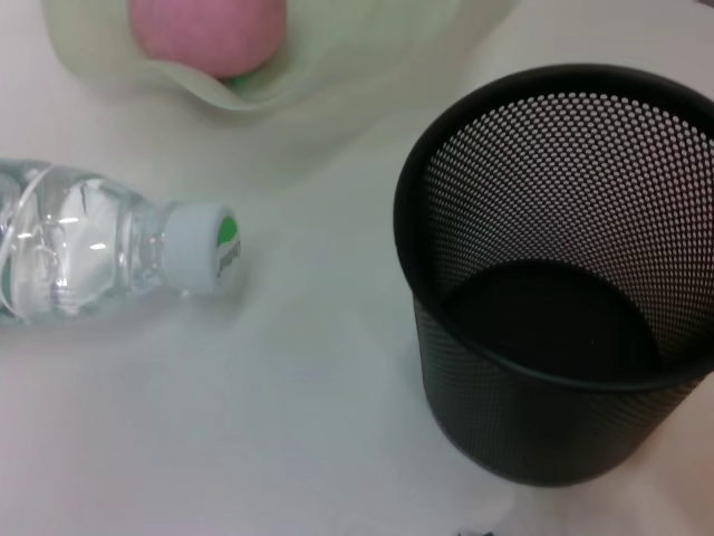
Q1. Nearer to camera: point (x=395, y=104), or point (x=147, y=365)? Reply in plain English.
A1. Closer: point (x=147, y=365)

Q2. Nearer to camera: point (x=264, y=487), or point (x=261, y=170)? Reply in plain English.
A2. Closer: point (x=264, y=487)

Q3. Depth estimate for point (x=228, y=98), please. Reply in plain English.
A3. The depth is 26.6 cm.

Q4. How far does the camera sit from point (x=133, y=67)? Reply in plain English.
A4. Close to 26.9 cm.

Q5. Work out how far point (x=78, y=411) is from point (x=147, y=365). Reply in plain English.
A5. Approximately 2.8 cm.

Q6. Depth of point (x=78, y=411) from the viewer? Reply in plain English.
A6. Approximately 24.6 cm.

